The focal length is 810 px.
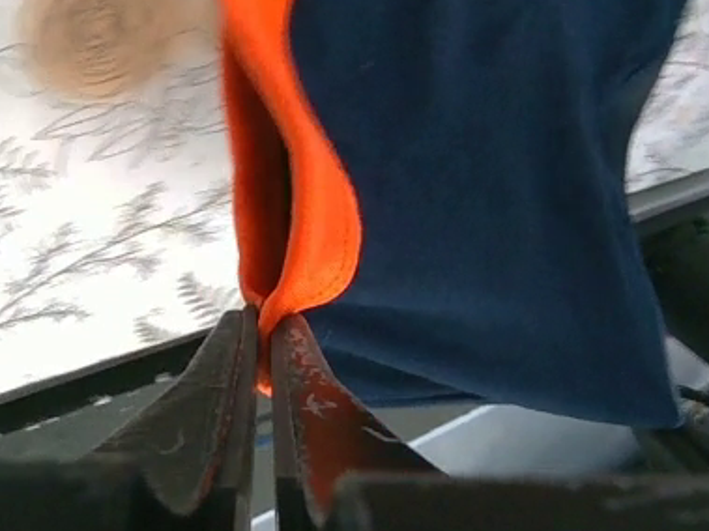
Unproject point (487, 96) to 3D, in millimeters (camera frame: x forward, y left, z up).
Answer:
(248, -40, 52)

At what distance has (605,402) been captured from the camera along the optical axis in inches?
10.81

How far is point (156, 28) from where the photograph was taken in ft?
0.62

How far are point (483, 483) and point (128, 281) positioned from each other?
213 mm

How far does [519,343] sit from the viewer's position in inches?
10.68

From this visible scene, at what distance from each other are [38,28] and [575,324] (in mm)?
190

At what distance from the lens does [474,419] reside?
477mm

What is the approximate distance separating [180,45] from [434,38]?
75 mm

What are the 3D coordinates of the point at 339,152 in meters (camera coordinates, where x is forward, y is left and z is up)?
(0.230, 0.005, 0.033)

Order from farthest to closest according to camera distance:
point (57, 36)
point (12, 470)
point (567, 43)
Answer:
point (567, 43) > point (57, 36) > point (12, 470)

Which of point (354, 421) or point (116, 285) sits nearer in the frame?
point (354, 421)

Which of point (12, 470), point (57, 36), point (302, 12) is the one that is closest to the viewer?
point (12, 470)

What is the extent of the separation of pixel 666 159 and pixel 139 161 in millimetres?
313

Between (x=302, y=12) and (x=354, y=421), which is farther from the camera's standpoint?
(x=302, y=12)

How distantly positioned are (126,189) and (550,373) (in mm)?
150

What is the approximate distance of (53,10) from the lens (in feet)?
0.55

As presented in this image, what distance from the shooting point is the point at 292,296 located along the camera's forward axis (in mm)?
143

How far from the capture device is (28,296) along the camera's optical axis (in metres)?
0.21

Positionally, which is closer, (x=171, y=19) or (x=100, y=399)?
(x=171, y=19)

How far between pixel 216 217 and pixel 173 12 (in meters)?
0.07

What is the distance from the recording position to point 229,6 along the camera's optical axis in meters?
0.18

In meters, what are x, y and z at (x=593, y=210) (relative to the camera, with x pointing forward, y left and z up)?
(0.272, -0.077, 0.018)

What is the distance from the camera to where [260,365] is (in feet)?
0.38
